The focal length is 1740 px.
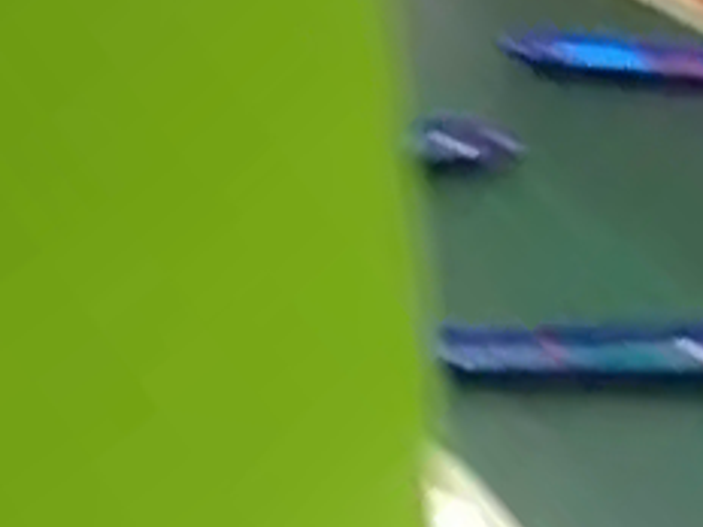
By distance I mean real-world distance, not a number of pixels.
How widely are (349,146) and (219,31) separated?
0.350ft

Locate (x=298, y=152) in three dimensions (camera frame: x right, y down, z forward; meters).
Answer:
(-0.020, -0.043, 0.687)

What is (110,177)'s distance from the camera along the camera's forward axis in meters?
0.625

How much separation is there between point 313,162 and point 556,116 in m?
0.497

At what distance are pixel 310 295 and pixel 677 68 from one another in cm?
52.3

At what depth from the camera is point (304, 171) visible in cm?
69.5

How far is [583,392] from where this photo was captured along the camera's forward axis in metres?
0.899

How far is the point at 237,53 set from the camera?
632 millimetres

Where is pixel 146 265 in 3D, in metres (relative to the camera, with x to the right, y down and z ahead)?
(-0.077, 0.001, 0.668)

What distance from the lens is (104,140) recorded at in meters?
0.610

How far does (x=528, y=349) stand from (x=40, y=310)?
0.313 meters

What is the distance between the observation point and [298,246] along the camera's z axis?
716mm

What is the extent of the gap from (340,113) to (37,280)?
14.0cm

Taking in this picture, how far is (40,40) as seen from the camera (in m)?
0.550

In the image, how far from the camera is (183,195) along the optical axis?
2.156 feet

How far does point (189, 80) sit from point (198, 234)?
0.078m

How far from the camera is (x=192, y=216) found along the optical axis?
66.7 centimetres

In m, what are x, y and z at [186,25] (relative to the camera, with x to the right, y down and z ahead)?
(-0.055, -0.080, 0.601)
